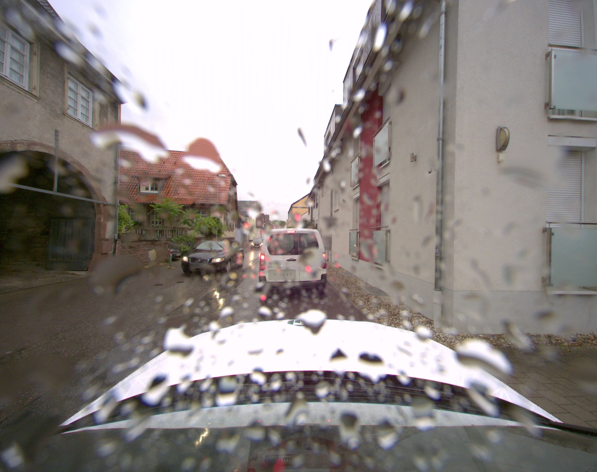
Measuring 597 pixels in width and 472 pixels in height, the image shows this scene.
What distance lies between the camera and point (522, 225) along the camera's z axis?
3.76 meters

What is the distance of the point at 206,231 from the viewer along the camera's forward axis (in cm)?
1699

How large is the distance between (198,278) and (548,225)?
9.72 m

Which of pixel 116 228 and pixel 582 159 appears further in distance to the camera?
pixel 116 228

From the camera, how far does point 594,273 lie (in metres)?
3.81

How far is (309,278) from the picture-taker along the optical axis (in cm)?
562

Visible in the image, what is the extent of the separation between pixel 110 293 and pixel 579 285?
997 centimetres

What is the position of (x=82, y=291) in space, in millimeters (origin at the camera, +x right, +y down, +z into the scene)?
(-5732, 1454, 5802)

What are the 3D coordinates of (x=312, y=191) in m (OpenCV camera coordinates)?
(1.00, -4.47, 23.39)

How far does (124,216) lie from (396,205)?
1068cm

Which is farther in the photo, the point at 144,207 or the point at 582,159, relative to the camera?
the point at 144,207

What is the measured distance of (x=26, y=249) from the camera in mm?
8138

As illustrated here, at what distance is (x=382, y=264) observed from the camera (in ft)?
21.8

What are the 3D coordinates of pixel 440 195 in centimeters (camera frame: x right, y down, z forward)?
(242, -68, 393)

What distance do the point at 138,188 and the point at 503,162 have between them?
22850 mm

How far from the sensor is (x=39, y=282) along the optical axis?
6577 mm

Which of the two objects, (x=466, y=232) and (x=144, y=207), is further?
(x=144, y=207)

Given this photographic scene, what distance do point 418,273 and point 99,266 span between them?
10.5m

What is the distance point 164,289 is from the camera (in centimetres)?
649

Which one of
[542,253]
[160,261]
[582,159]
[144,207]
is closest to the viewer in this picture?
[542,253]

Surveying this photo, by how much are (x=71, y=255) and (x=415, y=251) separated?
37.4 feet

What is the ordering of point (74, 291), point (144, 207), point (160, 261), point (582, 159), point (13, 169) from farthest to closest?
point (144, 207) → point (160, 261) → point (13, 169) → point (74, 291) → point (582, 159)

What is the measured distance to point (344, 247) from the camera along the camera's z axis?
1077cm
